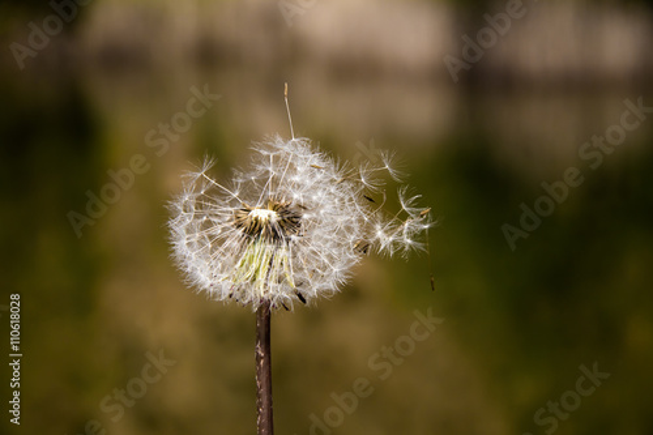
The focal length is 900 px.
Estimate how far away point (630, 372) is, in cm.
23.8
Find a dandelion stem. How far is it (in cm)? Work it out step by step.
Position in the image: (264, 370)
Edges: (264, 301), (264, 434)
Span in the image = 434 − 301 = 133 px
Physical span ≈ 2.9 cm
Depth = focal length × physical span ÷ span in the image = 900 × 2.9 ÷ 133 = 19.6 cm
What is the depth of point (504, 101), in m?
0.237
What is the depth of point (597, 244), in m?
0.235
